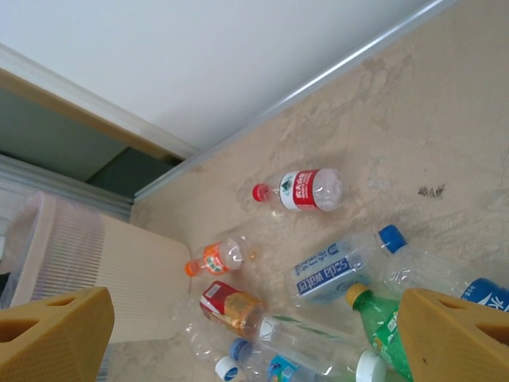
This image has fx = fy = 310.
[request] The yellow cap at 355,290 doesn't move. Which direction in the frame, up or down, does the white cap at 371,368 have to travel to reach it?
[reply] up
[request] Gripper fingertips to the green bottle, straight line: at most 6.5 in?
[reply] no
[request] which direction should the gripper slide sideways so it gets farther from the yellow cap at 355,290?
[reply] left
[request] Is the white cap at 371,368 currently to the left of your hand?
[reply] no
